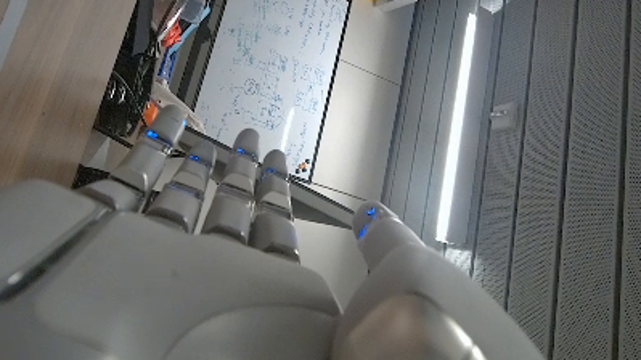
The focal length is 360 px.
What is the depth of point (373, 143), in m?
2.587
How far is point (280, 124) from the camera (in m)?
2.122
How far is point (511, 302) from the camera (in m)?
1.472
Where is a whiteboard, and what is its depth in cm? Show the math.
Position in the image: (264, 90)
Endpoints: (214, 46), (331, 81)
Span in the image = sqrt((331 - 214)^2 + (81 - 46)^2) = 122 px
True span ≈ 72.9 cm
Depth = focal length * true span / span in the image = 360 * 72.9 / 122 = 215.1 cm
